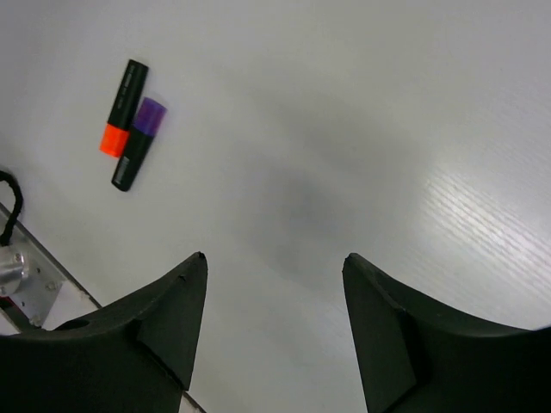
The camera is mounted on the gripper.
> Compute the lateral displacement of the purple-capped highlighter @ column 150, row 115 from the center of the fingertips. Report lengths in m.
left: 0.131 m
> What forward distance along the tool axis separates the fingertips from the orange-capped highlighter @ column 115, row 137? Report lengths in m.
0.222 m
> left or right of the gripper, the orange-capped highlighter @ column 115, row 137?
left
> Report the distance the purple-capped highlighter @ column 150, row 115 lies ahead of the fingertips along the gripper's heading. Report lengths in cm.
22.3 cm
